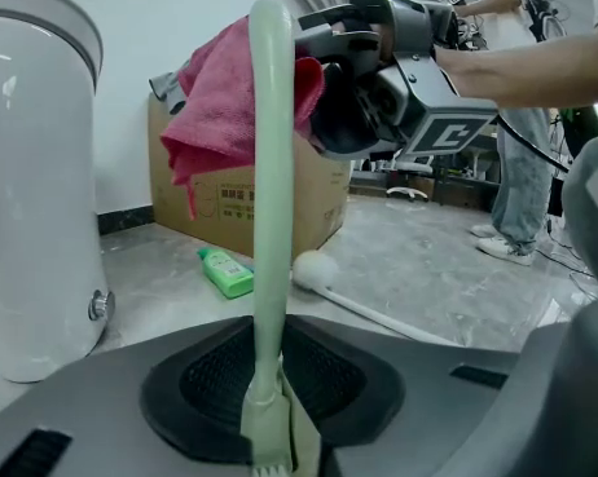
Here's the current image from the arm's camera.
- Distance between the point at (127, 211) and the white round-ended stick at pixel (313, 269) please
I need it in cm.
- 87.1 centimetres
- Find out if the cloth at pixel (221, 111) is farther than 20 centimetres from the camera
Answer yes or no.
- no
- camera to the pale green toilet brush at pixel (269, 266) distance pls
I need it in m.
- 0.095 metres
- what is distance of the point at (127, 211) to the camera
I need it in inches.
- 26.8 inches
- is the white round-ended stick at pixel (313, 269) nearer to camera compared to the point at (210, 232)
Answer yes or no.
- yes
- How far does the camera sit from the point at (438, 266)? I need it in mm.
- 590 millimetres
